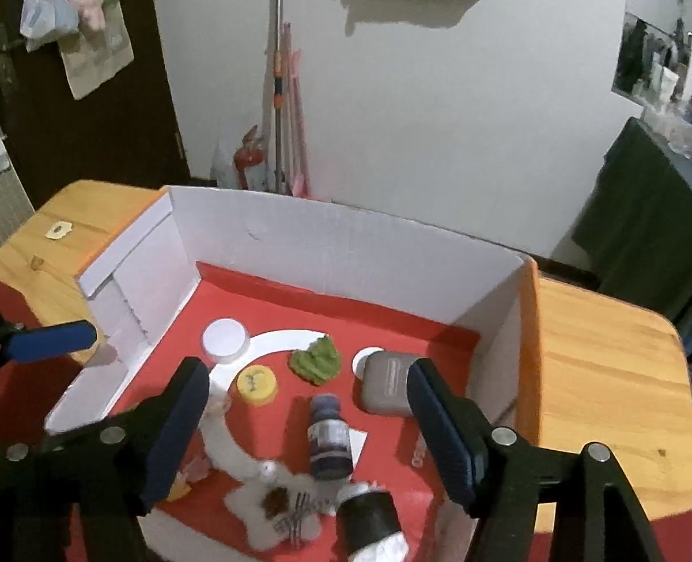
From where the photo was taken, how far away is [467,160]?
1210 millimetres

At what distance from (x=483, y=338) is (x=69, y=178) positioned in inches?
50.47

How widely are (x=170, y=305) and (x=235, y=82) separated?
4.355 feet

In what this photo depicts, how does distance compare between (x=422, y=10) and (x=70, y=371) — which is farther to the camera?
(x=422, y=10)

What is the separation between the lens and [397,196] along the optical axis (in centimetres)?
143.4

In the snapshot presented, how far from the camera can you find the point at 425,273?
0.870 ft

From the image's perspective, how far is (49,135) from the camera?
0.754 meters

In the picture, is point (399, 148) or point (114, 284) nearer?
point (114, 284)

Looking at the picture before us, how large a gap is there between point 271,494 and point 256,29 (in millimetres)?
1456

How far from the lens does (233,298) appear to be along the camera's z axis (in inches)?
13.00

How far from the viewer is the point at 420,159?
128.4 centimetres

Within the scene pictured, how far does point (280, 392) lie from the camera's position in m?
0.269

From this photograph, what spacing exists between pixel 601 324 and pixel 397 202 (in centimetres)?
118.6

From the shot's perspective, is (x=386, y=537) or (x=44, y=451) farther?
(x=386, y=537)

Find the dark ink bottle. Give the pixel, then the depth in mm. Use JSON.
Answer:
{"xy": [328, 432], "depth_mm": 221}

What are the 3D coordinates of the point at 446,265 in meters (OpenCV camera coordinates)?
(0.075, -0.011, 0.258)

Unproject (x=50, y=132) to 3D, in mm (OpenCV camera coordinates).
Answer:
(-913, -479, 753)

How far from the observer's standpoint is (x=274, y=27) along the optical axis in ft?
3.527
